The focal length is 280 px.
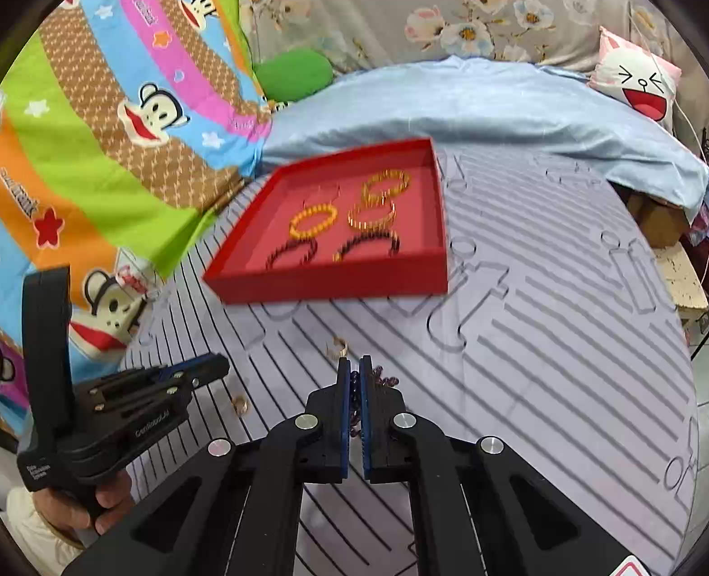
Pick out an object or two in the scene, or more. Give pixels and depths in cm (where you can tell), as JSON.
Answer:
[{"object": "light blue quilt", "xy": [488, 111], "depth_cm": 41.6}, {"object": "dark purple bead bracelet", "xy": [385, 380]}, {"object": "cartoon-print blanket", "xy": [106, 143]}]

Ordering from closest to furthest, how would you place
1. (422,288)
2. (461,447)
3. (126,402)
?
1. (461,447)
2. (126,402)
3. (422,288)

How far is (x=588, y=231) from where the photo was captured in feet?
0.709

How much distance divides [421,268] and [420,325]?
0.149 feet

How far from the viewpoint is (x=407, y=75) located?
0.813m

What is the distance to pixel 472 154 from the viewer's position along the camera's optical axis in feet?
1.205

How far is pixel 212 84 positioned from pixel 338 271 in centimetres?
79.9

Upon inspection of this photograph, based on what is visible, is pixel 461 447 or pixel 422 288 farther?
pixel 422 288

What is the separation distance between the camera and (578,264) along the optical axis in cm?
19.8

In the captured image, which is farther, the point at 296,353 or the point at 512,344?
the point at 296,353

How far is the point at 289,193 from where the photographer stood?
1.420ft

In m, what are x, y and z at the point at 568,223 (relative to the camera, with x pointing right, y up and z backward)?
(0.231, 0.072, -0.232)

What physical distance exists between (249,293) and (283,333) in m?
0.057

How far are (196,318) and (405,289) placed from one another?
0.823 feet

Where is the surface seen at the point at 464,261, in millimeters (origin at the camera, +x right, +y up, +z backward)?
(101, 25, -243)

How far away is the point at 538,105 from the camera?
41.4cm

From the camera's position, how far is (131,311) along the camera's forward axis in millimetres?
374

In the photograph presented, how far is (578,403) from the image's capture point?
133 millimetres
